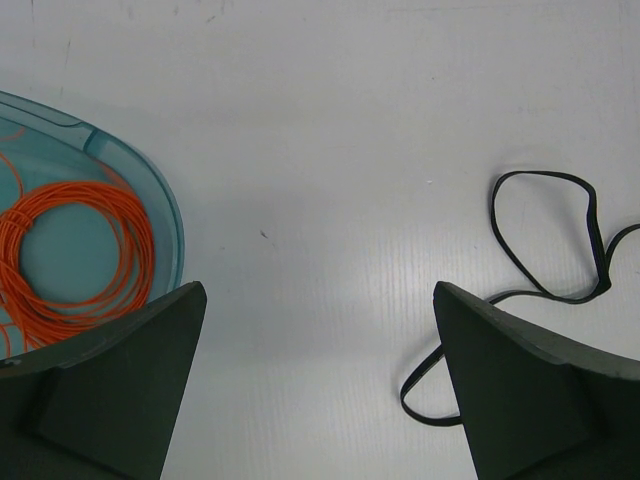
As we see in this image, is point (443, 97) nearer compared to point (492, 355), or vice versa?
point (492, 355)

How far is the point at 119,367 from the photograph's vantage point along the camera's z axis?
0.291ft

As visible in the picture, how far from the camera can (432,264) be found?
303 mm

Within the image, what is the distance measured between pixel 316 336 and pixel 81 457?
0.755 feet

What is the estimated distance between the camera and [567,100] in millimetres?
308

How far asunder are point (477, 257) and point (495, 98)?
0.417 ft

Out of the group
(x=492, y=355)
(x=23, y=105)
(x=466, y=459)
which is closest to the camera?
(x=492, y=355)

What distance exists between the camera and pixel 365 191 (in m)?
0.305

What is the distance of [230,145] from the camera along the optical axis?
306 millimetres

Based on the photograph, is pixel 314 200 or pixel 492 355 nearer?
pixel 492 355

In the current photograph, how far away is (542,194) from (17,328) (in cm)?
41.7

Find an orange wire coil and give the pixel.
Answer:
(70, 251)

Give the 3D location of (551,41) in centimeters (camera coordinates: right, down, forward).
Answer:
(18.3, -16.4, 31.1)

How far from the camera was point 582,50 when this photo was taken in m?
0.310

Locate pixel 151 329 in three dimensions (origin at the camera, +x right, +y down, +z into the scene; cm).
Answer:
(-4.6, 2.2, 10.5)

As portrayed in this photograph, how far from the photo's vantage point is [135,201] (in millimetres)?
295

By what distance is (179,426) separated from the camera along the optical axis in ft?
0.977

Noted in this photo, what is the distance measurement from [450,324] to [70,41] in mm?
357
